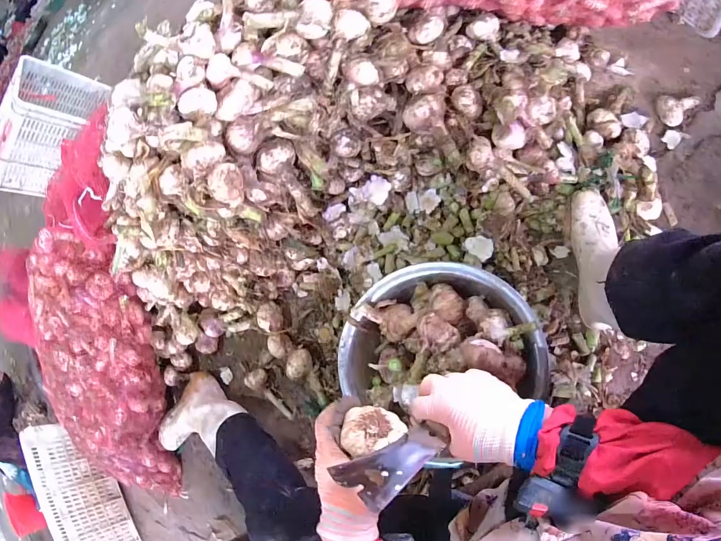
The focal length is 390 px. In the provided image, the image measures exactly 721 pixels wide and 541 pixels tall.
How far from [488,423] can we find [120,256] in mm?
710

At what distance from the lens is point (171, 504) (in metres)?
0.960

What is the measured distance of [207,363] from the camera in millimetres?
900

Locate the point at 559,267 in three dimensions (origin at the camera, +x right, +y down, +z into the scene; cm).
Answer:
(34.4, -0.9, 61.8)

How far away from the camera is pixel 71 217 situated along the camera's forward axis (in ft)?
2.083

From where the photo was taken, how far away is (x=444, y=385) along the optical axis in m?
0.370

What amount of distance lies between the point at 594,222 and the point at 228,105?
1.901 ft

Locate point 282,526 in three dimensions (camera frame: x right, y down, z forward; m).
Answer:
(-0.132, 0.379, 0.489)

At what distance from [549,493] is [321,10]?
62.9 cm

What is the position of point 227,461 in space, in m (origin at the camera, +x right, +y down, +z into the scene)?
(-0.263, 0.353, 0.649)

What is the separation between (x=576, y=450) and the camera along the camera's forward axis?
265 millimetres

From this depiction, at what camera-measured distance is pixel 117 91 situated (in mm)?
427

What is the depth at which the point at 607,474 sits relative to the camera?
0.764 feet

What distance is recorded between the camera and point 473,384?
0.367 metres

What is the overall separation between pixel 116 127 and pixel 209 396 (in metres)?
0.625

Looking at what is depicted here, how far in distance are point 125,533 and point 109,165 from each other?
1.240m

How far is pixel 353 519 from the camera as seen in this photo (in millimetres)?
297
